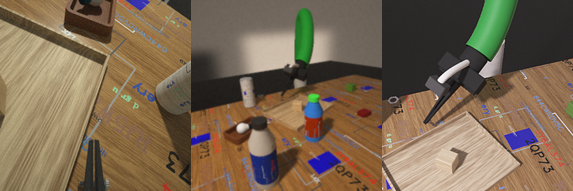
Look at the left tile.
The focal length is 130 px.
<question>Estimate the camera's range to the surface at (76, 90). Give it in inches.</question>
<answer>6.4</answer>
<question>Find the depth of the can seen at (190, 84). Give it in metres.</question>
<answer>0.147</answer>
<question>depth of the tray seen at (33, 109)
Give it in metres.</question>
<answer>0.138</answer>
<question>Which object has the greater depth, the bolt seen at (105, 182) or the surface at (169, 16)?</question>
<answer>surface at (169, 16)</answer>
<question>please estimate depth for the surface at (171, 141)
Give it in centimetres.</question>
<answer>17.4</answer>
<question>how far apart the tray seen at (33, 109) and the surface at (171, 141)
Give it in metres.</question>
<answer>0.170</answer>
